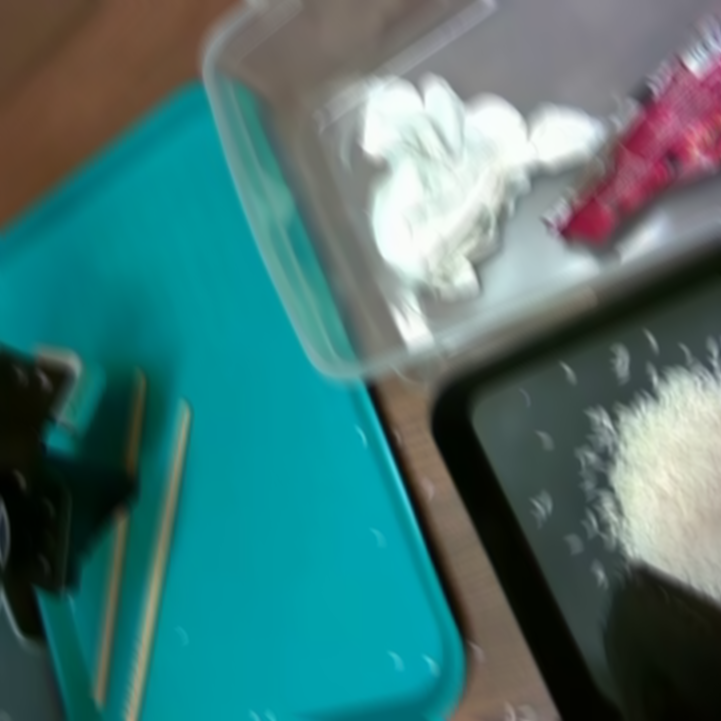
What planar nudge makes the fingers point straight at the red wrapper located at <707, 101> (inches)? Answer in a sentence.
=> To face the red wrapper located at <707, 101> head-on, the hand should translate 7.1 inches to the right and 2.2 inches up.
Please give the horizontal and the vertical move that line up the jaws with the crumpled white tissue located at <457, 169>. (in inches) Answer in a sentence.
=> Getting the TCP in line with the crumpled white tissue located at <457, 169> takes 3.2 inches to the right and 0.9 inches up.
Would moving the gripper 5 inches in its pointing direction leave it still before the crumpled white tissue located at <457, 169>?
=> Yes.
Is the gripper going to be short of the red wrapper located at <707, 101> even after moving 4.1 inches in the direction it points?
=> Yes.
